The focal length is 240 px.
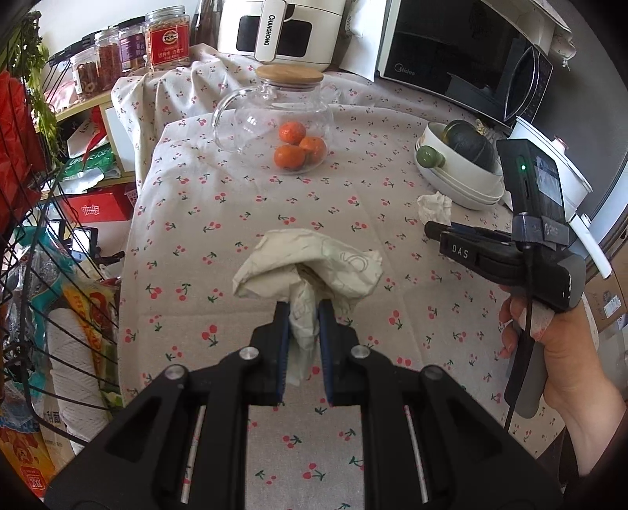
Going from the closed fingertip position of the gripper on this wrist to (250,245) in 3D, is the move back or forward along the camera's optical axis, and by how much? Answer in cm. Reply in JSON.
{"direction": "forward", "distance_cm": 9.2}

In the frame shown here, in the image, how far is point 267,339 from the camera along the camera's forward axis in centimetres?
8.3

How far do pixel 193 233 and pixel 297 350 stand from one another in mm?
169

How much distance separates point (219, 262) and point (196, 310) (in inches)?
1.94

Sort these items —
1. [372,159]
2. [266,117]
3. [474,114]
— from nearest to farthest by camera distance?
[266,117] < [372,159] < [474,114]

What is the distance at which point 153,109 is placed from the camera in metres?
0.333

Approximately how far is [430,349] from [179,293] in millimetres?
224

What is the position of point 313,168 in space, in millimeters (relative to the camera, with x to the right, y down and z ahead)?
(13, -106, 314)

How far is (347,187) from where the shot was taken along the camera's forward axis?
299mm

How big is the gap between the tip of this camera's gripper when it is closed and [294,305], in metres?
0.027

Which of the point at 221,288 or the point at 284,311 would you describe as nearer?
the point at 284,311

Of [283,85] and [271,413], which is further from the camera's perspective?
[283,85]

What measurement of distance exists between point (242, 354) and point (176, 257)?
0.537ft

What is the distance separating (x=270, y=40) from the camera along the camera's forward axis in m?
0.265

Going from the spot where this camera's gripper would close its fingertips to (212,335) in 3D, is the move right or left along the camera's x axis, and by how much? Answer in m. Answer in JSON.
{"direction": "left", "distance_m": 0.069}

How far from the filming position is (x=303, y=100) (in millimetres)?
250

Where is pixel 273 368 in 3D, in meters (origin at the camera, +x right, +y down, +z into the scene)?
(-0.010, 0.039, 0.070)

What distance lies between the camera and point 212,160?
0.966 feet

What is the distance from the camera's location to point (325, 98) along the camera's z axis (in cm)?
36.8

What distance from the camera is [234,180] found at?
0.278 m

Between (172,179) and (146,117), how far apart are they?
208 millimetres

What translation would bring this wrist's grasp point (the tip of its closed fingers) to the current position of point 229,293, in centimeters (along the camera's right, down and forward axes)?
(-6.0, 0.4, 6.0)

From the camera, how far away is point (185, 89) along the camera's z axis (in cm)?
31.5

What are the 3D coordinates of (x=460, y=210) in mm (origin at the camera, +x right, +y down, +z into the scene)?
(237, -54, 304)

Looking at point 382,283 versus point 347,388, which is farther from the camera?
point 382,283

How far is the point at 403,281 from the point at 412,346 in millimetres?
66

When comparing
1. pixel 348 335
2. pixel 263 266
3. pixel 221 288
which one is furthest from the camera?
pixel 221 288
